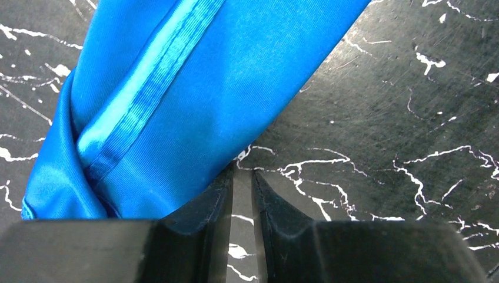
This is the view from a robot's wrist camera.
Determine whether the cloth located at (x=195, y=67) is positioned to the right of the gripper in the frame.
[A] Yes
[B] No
[B] No
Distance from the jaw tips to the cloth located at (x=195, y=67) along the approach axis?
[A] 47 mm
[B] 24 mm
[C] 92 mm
[B] 24 mm
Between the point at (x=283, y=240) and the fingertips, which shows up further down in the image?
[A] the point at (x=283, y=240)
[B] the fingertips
[A] the point at (x=283, y=240)
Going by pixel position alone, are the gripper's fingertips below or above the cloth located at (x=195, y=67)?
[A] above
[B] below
[B] below
